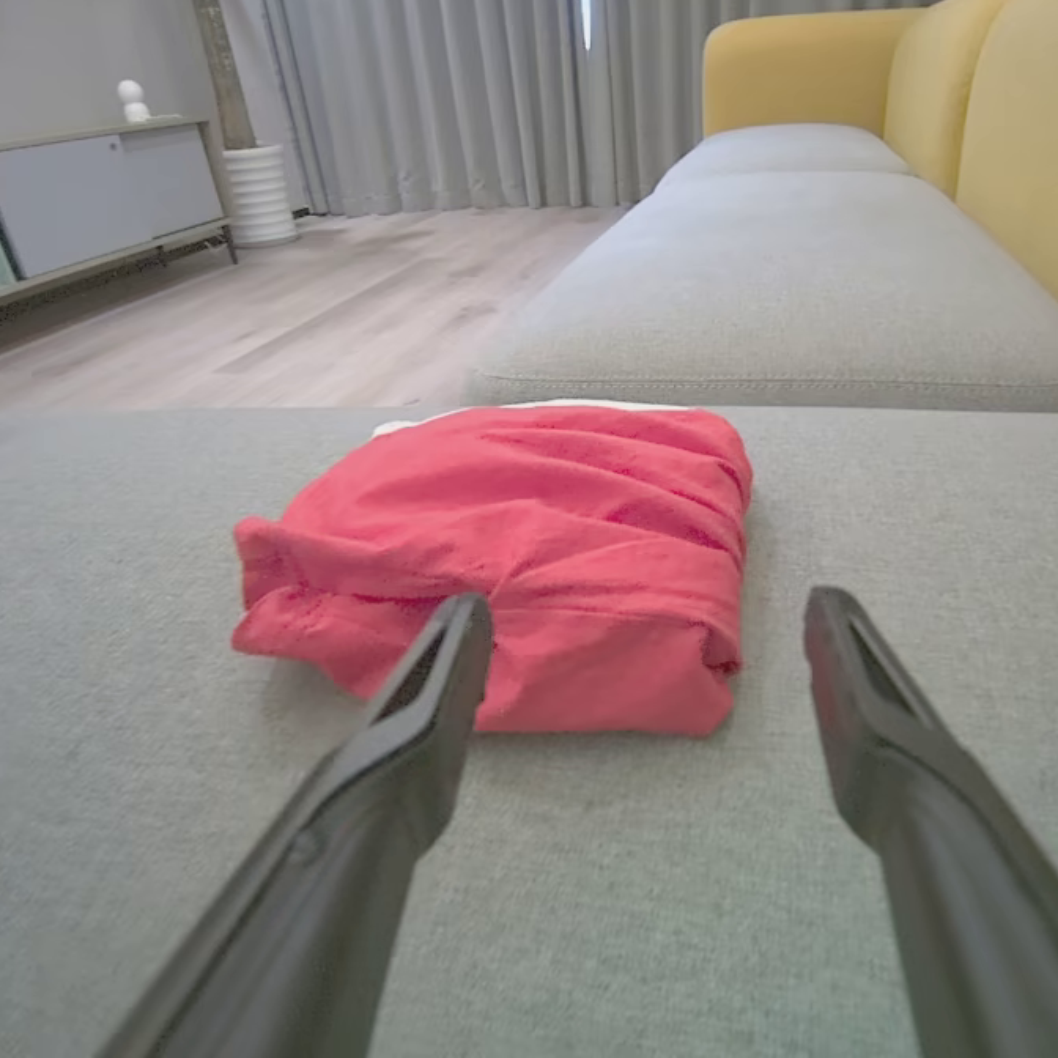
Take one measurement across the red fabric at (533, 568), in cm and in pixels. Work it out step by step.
Physical span ≈ 15.6 cm
Opposite edges: (242, 563), (741, 572)
Span in the image = √((741 - 242)² + (572 - 563)²) = 499 px
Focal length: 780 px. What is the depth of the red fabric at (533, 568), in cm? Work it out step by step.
Distance from the camera = focal length × physical span / span in the image = 780 × 15.6 / 499 = 24.4 cm
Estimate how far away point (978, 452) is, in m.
0.380
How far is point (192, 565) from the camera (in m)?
0.316
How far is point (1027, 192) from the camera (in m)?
0.971
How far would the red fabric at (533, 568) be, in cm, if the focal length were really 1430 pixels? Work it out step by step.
Distance from the camera = focal length × physical span / span in the image = 1430 × 15.6 / 499 = 44.7 cm
